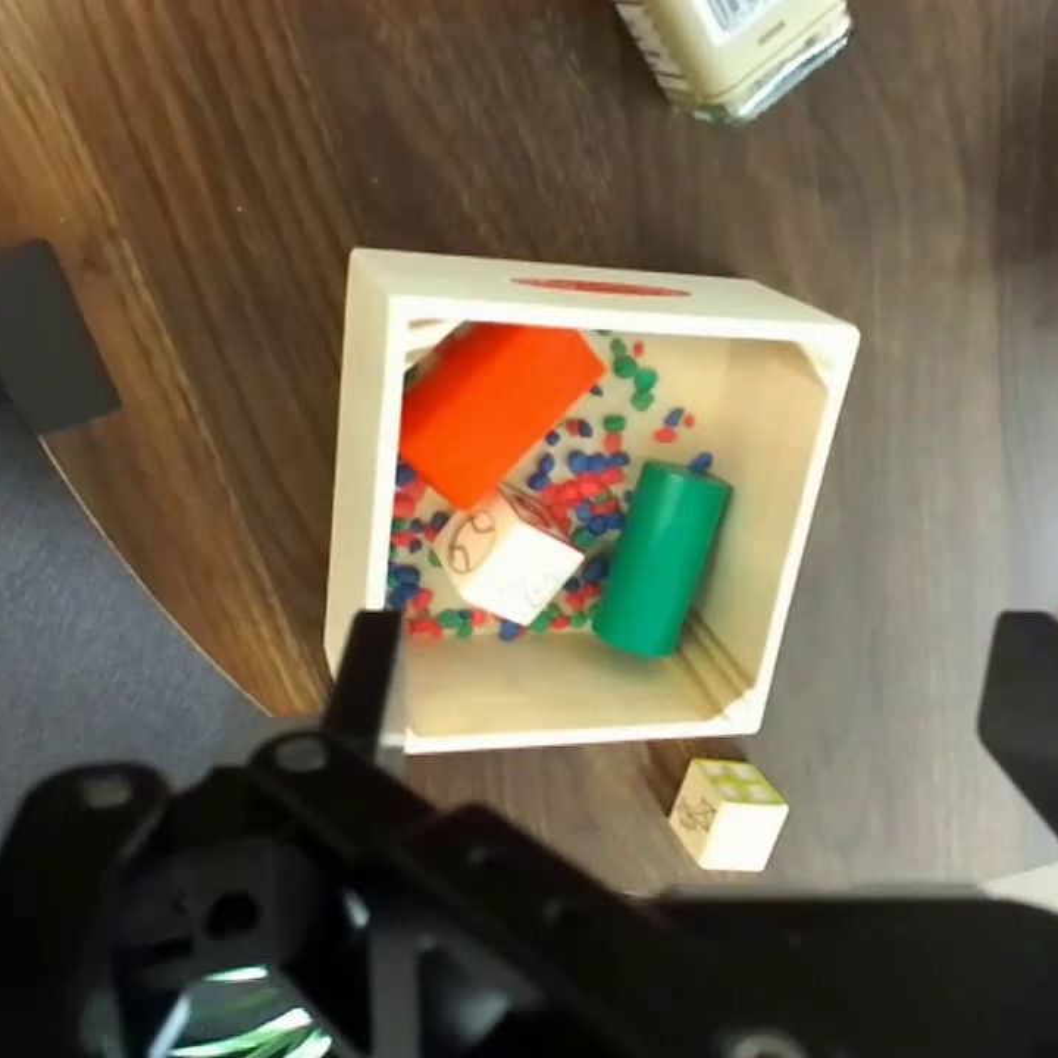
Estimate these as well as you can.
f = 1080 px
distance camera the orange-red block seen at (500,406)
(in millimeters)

About 305 mm

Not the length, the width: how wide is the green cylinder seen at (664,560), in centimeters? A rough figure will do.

About 3 cm

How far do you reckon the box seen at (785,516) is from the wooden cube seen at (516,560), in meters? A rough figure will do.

About 0.08 m

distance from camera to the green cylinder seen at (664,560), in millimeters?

About 351 mm

